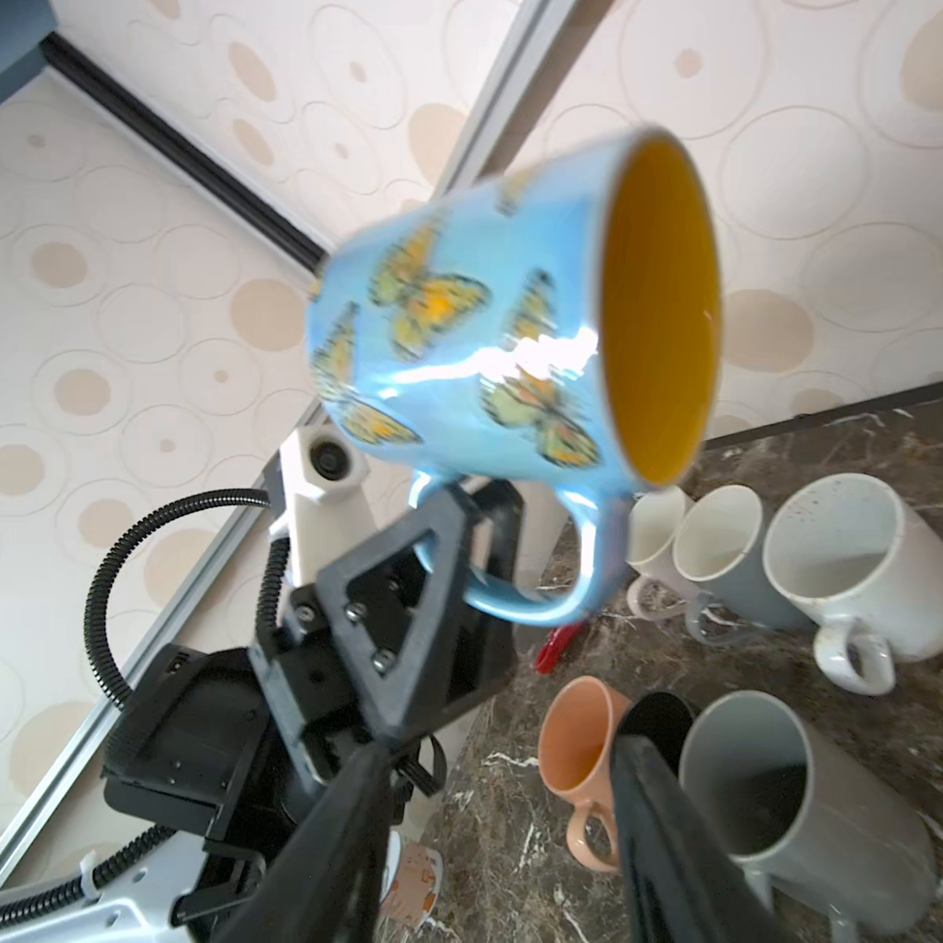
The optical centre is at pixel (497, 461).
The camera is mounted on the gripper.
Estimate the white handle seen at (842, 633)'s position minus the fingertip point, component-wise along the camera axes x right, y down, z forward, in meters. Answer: (0.198, 0.041, 0.212)
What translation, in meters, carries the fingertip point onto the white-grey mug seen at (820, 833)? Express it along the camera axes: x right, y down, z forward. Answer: (0.150, 0.111, 0.153)
